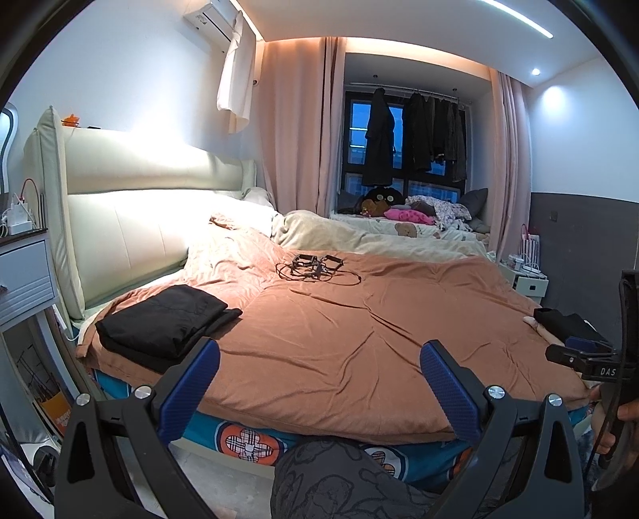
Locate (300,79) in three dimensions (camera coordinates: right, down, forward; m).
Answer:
(-0.143, -1.662, 1.650)

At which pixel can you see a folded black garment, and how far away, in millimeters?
(163, 319), 488 millimeters

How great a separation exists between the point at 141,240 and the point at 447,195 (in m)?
3.048

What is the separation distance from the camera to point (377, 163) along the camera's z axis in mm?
2150

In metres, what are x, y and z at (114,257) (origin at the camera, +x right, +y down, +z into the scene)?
(-0.770, -0.050, 0.697)

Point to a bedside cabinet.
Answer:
(24, 275)

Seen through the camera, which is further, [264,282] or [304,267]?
[304,267]

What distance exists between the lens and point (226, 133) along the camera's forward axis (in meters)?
1.671

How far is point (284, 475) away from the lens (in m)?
0.292

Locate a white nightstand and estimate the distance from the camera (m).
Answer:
(526, 279), 1.394 m

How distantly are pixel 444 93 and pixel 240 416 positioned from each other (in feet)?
10.659

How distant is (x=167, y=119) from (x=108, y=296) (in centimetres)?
102.7

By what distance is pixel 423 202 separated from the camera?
81.20 inches

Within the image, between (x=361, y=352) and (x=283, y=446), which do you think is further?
(x=361, y=352)

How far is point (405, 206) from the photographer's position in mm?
2227

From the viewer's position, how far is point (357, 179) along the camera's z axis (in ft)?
9.148

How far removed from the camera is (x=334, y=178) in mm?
2149

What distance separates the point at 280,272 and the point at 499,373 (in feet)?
3.111

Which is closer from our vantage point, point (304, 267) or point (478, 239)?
point (304, 267)

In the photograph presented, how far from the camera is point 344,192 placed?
275.5 cm
